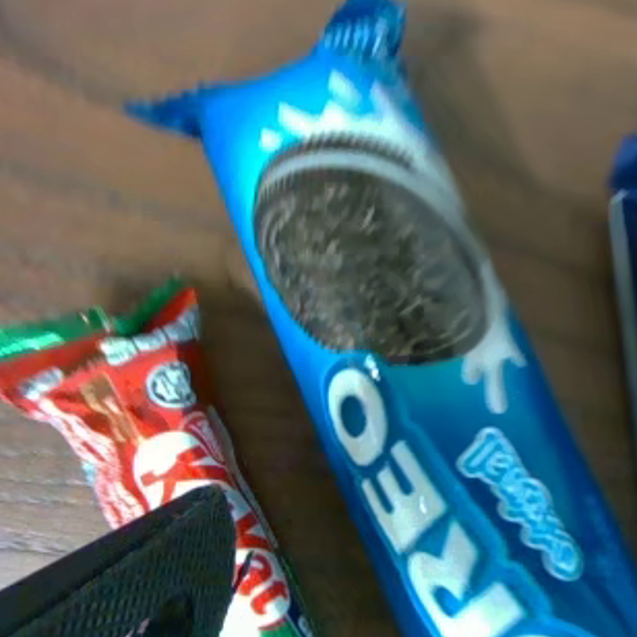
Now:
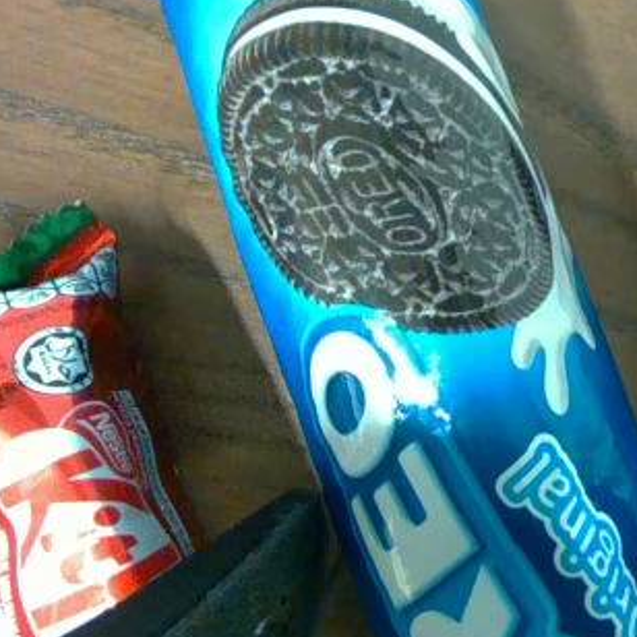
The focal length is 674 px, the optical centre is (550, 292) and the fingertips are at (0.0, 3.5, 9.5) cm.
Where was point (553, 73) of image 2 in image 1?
[504, 154]
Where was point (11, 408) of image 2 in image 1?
[146, 418]
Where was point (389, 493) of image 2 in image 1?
[388, 474]
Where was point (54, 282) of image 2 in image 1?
[163, 331]
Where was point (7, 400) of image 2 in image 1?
[143, 413]
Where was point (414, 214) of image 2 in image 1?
[392, 287]
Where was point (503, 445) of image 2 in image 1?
[460, 437]
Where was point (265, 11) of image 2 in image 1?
[283, 157]
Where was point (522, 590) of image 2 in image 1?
[481, 533]
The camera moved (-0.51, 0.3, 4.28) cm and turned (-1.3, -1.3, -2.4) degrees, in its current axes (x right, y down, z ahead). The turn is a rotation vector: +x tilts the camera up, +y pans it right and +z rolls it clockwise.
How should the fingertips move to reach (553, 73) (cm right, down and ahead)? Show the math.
Match in image 1: (504, 154)
Lens distortion: small
With the camera's turn undone = (504, 154) rotated by (1.3, 1.3, 2.4) degrees = (525, 137)
Parallax in y = 137 - 73 = 64 px
Pixels from centre = 137 - 292 = -155 px
Depth = (focal length * move down - pixels from centre * move ahead) / parallax = (674 * 0.3 - (-155) * 4.28) / 64 = (202.2 - (-663.4)) / 64 = 865.6 / 64 = 13.5 cm
Right of the camera = (x - centre x) * depth / focal length = (553 - 550) * 13.5 / 674 = 0.1 cm
Down from the camera = (y - centre y) * depth / focal length = (73 - 292) * 13.5 / 674 = -4.4 cm
Offset = (right, down, depth) - fingertips = (0.1, -4.4, 13.5) - (0.0, 3.5, 9.5) = (0.1, -7.9, 4.0) cm
If I closed now, would that point be between the fingertips? no
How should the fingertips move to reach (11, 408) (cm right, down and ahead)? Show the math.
Match in image 1: (146, 418)
Lens distortion: small
With the camera's turn undone = (146, 418) rotated by (1.3, 1.3, 2.4) degrees = (163, 384)
Parallax in x = 163 - 11 = 152 px
Pixels from centre = 163 - 550 = -387 px
Depth = (focal length * move right - pixels from centre * move ahead) / parallax = (674 * (-0.51) - (-387) * 4.28) / 152 = (-343.74 - (-1656.36)) / 152 = 1312.62 / 152 = 8.6 cm
Right of the camera = (x - centre x) * depth / focal length = (11 - 550) * 8.6 / 674 = -6.9 cm
Down from the camera = (y - centre y) * depth / focal length = (408 - 292) * 8.6 / 674 = 1.5 cm
Offset = (right, down, depth) - fingertips = (-6.9, 1.5, 8.6) - (0.0, 3.5, 9.5) = (-6.9, -2.0, -0.9) cm
If I closed now, would that point be between the fingertips? no
